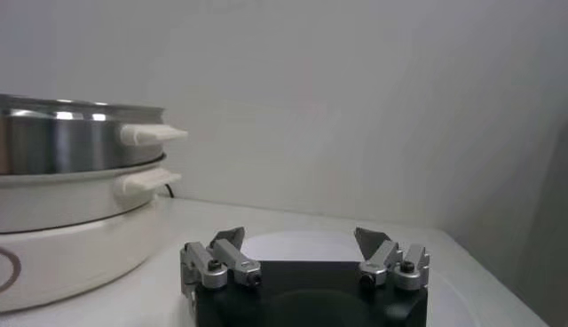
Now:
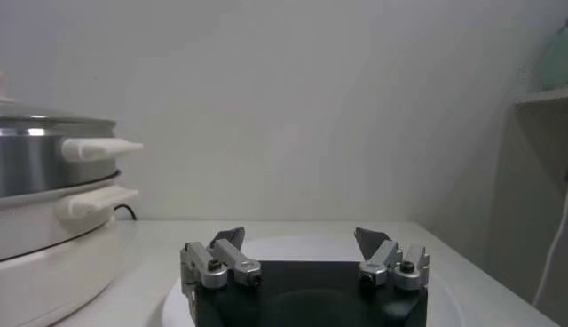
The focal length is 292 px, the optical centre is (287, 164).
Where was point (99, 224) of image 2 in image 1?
[145, 201]
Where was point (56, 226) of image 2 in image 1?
[111, 201]
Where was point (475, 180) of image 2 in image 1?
[517, 195]
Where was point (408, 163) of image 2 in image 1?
[445, 171]
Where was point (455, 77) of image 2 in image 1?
[508, 85]
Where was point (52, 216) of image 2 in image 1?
[109, 192]
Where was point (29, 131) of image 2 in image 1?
[94, 116]
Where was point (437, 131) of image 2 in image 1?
[480, 140]
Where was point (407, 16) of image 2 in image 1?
[462, 16]
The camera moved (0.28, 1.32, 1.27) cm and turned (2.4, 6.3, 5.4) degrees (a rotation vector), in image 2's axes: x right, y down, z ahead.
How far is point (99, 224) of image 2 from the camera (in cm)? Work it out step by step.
Match in image 1: (145, 201)
Lens distortion: small
Corrected for the turn = (145, 201) rotated by (-2.4, -6.3, -5.4) degrees = (107, 232)
Disparity in x = 107 - 99 = 8 px, too small to triangulate
Depth ≈ 34.8 cm
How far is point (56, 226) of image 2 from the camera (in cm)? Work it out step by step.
Match in image 1: (111, 201)
Lens distortion: small
Corrected for the turn = (111, 201) rotated by (-2.4, -6.3, -5.4) degrees = (68, 236)
Disparity in x = 68 - 56 = 12 px
Pixels from centre = 68 - 287 = -219 px
Depth = (focal length × move right - pixels from centre × move ahead) / disparity = (292 × 0.28 - (-219) × 1.27) / 12 = (81.76 - (-278.13)) / 12 = 359.89 / 12 = 30.0 cm
